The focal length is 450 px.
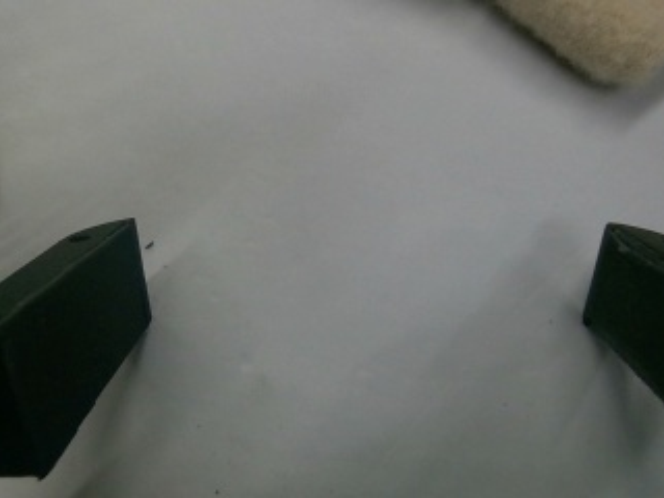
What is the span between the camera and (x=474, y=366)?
0.092 meters

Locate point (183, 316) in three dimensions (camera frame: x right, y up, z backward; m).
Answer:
(-0.032, -0.014, -0.097)

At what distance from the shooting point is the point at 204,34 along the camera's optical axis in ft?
0.434

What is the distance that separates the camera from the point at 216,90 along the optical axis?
0.405 feet

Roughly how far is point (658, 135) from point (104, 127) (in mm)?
147

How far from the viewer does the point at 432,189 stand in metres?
0.111

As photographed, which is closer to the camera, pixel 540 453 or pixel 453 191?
pixel 540 453

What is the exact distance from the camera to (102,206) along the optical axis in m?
0.108

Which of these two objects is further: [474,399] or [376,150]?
[376,150]

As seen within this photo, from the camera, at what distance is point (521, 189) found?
4.36 inches

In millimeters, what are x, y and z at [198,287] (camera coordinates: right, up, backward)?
(-29, -8, -100)

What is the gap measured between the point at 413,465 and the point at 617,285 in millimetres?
49

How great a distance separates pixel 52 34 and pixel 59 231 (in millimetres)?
67

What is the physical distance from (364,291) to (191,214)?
0.045 meters

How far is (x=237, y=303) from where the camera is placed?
9.8cm

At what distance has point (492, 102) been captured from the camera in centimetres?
12.3

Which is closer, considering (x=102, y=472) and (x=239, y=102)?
(x=102, y=472)

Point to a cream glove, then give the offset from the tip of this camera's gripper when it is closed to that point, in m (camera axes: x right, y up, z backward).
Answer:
[619, 36], offset (0.063, 0.057, -0.003)
